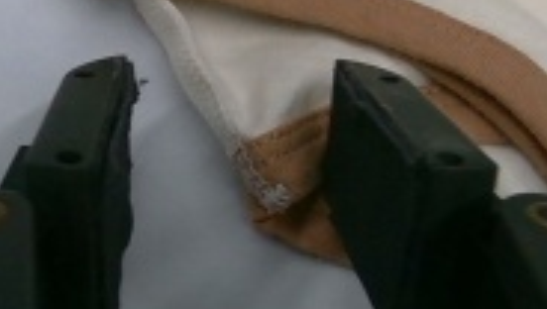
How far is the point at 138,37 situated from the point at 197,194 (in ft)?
0.10

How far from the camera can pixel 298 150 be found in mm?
99

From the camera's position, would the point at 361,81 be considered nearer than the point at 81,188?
No

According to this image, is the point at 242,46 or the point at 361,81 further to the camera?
the point at 242,46

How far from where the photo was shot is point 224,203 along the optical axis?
4.25 inches

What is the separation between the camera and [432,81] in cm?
11.4

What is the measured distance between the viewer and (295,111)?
103 mm

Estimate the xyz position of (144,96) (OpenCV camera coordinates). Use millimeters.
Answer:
(-23, -10, 112)

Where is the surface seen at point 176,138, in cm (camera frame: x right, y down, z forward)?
(-1.7, -0.3, 11.1)

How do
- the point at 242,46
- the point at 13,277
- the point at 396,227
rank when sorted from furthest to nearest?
the point at 242,46 > the point at 396,227 > the point at 13,277

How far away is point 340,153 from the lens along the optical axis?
0.309ft

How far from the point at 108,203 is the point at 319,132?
3.8 centimetres

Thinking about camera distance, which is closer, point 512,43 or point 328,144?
point 328,144

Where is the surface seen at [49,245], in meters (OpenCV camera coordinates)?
(-0.026, 0.010, 0.072)

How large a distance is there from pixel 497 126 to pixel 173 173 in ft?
0.18

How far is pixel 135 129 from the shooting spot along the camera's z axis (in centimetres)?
11.0

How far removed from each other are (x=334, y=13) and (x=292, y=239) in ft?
0.14

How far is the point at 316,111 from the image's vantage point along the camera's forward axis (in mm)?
103

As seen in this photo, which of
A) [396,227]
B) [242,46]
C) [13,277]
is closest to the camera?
[13,277]

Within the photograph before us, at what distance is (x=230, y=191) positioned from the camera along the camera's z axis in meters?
0.11

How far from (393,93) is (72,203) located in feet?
0.15

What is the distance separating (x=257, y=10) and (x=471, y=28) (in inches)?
1.58

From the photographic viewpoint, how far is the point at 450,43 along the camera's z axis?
0.12 m
